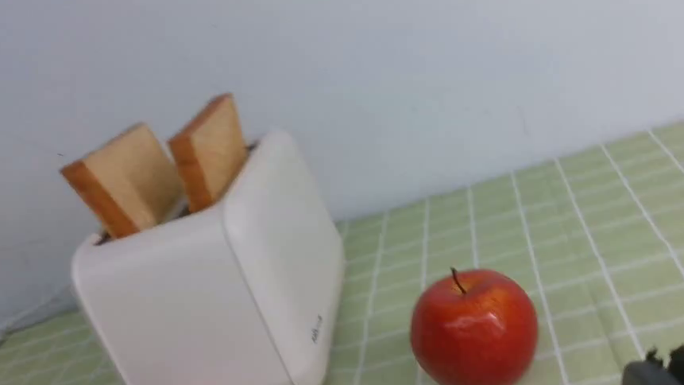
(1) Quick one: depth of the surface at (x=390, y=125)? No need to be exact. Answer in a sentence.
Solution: That's 31in.
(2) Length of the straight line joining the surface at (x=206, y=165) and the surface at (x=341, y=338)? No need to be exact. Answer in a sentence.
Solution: The distance is about 8in.
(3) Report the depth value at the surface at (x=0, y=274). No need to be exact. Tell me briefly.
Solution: Around 36in.
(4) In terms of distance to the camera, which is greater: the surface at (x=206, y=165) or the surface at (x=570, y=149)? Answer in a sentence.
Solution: The more distant is the surface at (x=570, y=149).
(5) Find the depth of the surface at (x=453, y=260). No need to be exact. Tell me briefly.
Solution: Maybe 25in.
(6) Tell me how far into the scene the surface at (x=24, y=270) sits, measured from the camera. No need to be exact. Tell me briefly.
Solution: 36in.
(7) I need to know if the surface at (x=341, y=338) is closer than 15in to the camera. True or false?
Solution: false
